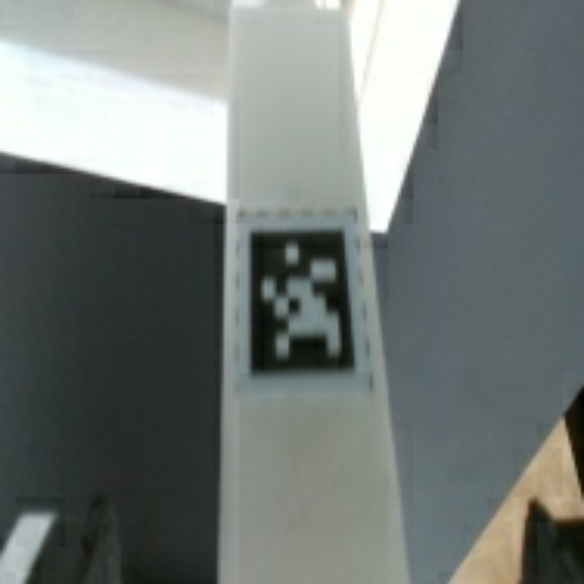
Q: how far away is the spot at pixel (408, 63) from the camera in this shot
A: 0.154 m
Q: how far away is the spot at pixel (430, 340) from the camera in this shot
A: 0.269 m
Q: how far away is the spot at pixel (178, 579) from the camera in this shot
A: 0.408 m
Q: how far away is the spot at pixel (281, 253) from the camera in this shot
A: 0.107 m
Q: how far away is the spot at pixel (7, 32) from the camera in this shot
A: 0.151 m
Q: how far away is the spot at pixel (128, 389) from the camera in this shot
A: 0.286 m
